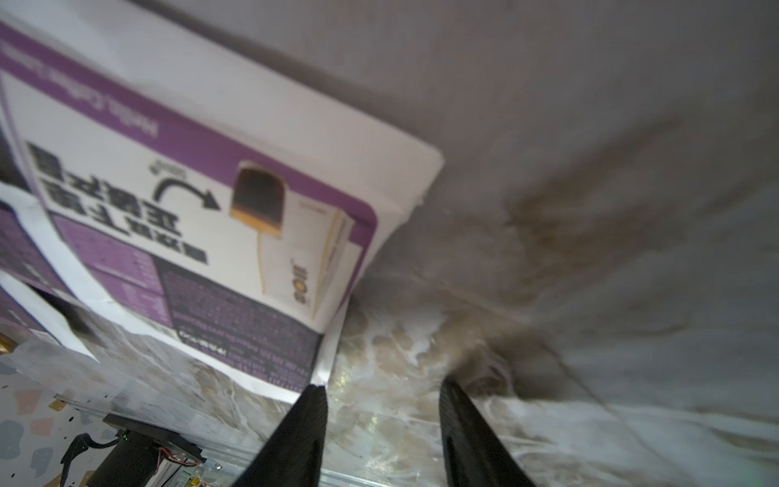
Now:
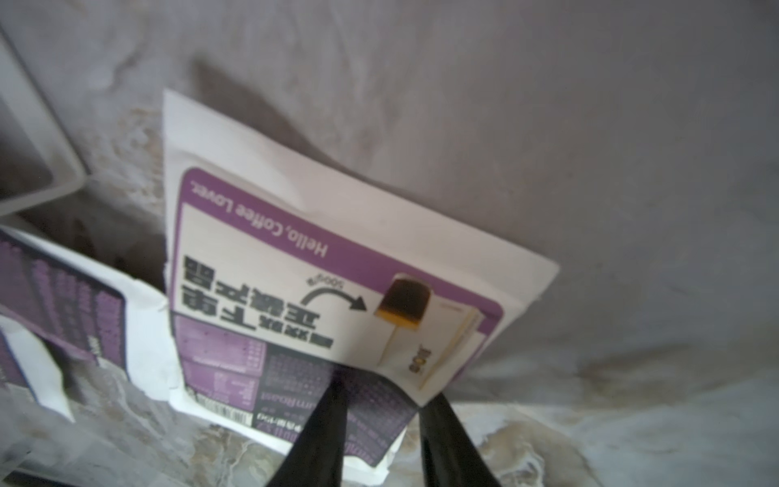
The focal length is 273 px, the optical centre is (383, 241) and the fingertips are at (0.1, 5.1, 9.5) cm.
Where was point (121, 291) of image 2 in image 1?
[6, 201]
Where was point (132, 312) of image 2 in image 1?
[27, 222]
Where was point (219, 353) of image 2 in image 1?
[114, 263]
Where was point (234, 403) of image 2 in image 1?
[154, 317]
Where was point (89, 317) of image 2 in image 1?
[3, 239]
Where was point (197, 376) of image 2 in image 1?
[109, 285]
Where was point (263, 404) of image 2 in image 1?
[179, 322]
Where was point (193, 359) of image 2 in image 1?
[96, 267]
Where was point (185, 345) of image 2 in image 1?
[80, 251]
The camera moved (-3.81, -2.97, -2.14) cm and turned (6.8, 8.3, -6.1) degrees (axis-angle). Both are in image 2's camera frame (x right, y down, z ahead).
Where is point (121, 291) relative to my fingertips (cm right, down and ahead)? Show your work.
Same point in image 1: (6, 201)
Lens distortion: small
With the camera's turn undone = (6, 201) rotated by (-6.8, -8.3, 6.1) degrees = (-120, 176)
Shift in x = -120 - 121 = -241 px
Pixels from centre = -120 - 383 = -503 px
Depth = (focal length × move right - pixels from centre × move ahead) / shift = (273 × (-3.81) - (-503) × (-2.14)) / (-241) = (-1040.13 - 1076.42) / (-241) = -2116.55 / (-241) = 8.8 cm
Right of the camera = (x - centre x) × depth / focal length = (121 - 383) × 8.8 / 273 = -8.4 cm
Down from the camera = (y - centre y) × depth / focal length = (291 - 241) × 8.8 / 273 = 1.6 cm
From the fingertips = (right, down, depth) - fingertips = (-8.4, 1.6, 8.8) - (0.1, 5.1, 9.5) = (-8.5, -3.5, -0.7) cm
If I closed now, would that point be between the fingertips? no
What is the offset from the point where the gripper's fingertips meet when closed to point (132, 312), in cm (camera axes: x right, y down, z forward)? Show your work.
Same point in image 1: (27, 222)
Lens distortion: small
With the camera's turn undone = (27, 222) rotated by (-6.8, -8.3, 6.1) degrees = (-97, 205)
Shift in x = -97 - 132 = -229 px
Pixels from centre = -97 - 383 = -480 px
Depth = (focal length × move right - pixels from centre × move ahead) / shift = (273 × (-3.81) - (-480) × (-2.14)) / (-229) = (-1040.13 - 1027.2) / (-229) = -2067.33 / (-229) = 9.0 cm
Right of the camera ≈ -8.3 cm
Down from the camera ≈ 2.2 cm
From the fingertips = (right, down, depth) - fingertips = (-8.3, 2.2, 9.0) - (0.1, 5.1, 9.5) = (-8.4, -2.9, -0.5) cm
If I closed now, would that point be between the fingertips? no
